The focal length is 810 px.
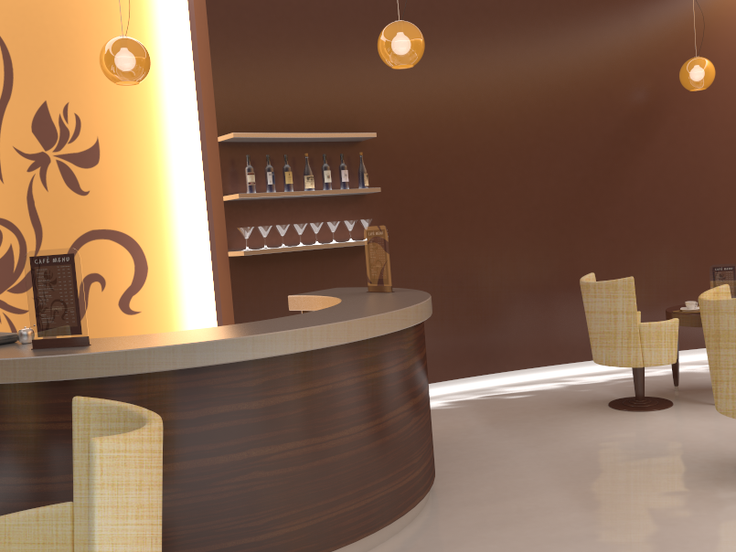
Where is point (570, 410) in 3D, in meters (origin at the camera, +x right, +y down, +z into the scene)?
(1.54, 1.03, 6.14)

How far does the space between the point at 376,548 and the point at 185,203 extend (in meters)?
3.88

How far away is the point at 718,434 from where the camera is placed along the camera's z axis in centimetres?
517

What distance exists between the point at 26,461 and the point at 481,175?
4908 millimetres

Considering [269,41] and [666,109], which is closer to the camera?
[269,41]

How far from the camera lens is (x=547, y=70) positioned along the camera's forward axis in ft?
24.2

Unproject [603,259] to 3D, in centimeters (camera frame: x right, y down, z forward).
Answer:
(223, -16, 757)

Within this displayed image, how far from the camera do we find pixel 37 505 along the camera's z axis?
331 centimetres

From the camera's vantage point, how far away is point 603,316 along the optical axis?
5.90 meters

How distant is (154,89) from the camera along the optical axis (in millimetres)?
6636

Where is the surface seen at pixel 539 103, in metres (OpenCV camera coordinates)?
(1.58, -1.58, 7.39)

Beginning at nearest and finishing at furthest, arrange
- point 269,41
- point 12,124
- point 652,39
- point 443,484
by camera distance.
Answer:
point 443,484
point 12,124
point 269,41
point 652,39

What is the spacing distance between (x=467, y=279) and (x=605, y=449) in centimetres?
250

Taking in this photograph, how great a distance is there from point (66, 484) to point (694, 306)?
4708mm

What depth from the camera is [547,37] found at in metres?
7.38

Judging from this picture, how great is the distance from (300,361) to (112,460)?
143cm

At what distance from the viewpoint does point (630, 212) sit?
7.60m

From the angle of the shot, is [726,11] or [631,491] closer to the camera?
[631,491]

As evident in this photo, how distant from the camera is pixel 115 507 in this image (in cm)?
214

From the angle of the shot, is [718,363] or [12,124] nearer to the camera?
[718,363]

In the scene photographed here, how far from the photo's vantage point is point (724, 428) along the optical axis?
209 inches

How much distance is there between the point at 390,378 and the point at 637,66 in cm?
502

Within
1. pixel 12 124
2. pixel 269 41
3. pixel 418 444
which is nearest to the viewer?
pixel 418 444
